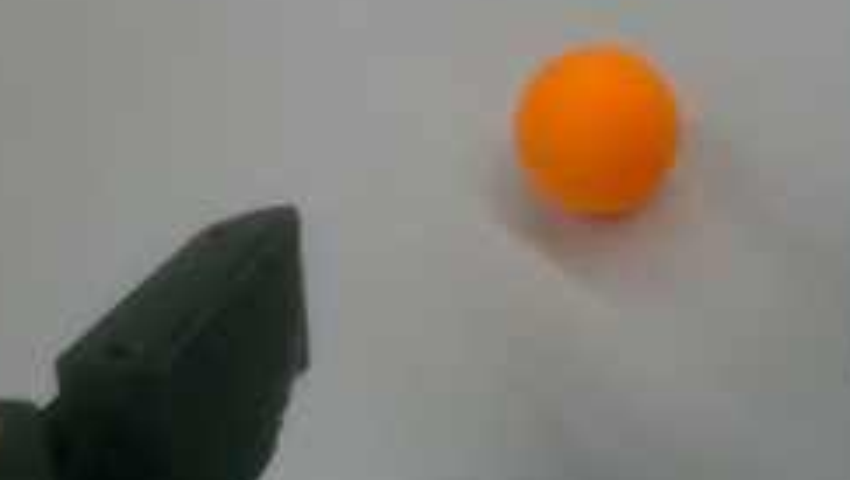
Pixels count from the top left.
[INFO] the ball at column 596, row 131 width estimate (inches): 1.5
